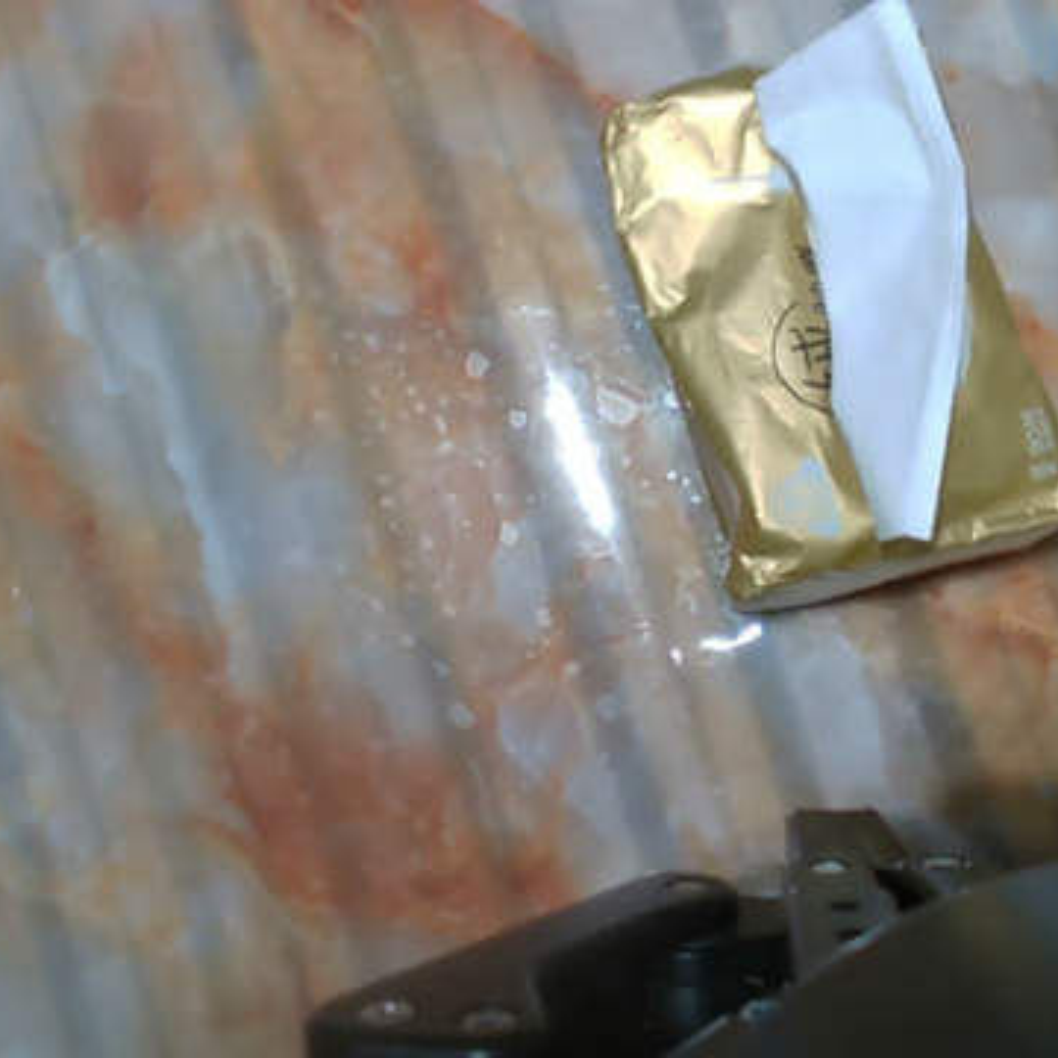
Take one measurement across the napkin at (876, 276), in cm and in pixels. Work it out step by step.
Actual span ≈ 3.6 cm
Edges: (825, 289), (965, 255)
Apparent span = √((965 - 825)² + (289 - 255)²) = 144 px
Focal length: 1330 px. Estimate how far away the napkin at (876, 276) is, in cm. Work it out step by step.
Depth = focal length · actual span / apparent span = 1330 · 3.6 / 144 = 33.2 cm
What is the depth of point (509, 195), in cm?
39.9
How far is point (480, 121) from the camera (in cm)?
40.1
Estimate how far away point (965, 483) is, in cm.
32.8
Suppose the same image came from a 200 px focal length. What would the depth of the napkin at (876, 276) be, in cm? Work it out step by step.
Depth = focal length · actual span / apparent span = 200 · 3.6 / 144 = 5.0 cm
